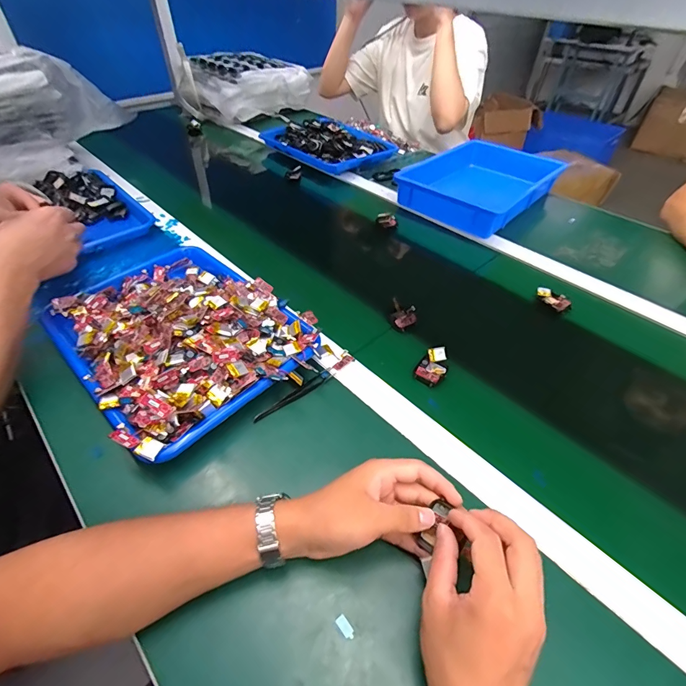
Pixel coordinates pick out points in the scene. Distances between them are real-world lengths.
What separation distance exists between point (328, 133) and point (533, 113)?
5.799 ft

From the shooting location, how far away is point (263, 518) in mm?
310

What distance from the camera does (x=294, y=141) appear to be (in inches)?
38.34

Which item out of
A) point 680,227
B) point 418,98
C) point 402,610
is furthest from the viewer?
point 418,98

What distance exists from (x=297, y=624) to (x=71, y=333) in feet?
1.492

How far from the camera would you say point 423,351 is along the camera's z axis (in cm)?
51.0

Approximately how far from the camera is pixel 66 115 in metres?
0.785

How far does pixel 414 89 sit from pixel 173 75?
2.460 feet

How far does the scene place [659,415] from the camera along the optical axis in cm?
99.1

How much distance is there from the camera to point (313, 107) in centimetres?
123.0

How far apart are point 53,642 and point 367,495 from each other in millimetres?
241

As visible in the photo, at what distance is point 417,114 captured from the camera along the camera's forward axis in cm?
108.0

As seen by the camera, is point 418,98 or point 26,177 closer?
point 26,177

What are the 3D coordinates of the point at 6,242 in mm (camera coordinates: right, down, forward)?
(-382, -114, 430)

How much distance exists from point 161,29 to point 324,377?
1227 mm

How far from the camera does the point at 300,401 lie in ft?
1.503

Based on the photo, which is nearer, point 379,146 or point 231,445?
point 231,445

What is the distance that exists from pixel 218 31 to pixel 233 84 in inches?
13.00

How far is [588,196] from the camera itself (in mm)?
2113

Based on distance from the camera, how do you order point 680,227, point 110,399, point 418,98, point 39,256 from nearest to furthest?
point 110,399, point 39,256, point 680,227, point 418,98

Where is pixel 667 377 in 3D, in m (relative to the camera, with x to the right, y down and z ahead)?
(0.830, 0.088, 0.969)

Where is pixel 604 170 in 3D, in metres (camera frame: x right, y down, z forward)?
(1.414, -0.931, 2.048)

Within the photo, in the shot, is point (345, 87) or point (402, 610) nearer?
point (402, 610)
